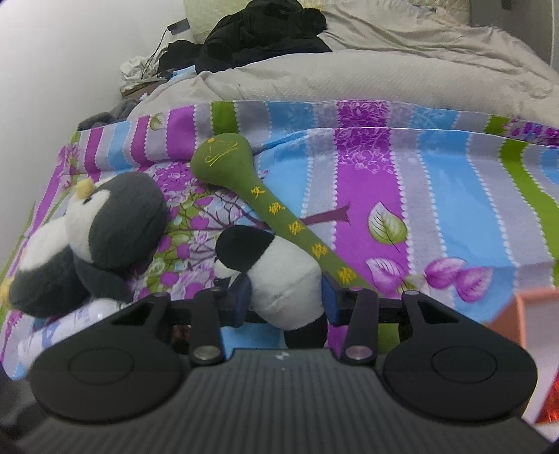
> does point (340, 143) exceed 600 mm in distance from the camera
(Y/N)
N
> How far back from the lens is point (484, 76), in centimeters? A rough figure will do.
Its depth is about 31 cm.
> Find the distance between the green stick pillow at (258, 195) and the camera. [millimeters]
It's about 317 mm away.
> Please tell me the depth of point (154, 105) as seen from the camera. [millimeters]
518 mm, roughly.
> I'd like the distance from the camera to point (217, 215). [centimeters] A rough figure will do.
About 34 cm from the camera.
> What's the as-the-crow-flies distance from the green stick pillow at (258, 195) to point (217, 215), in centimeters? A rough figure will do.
Around 7 cm, point to point.
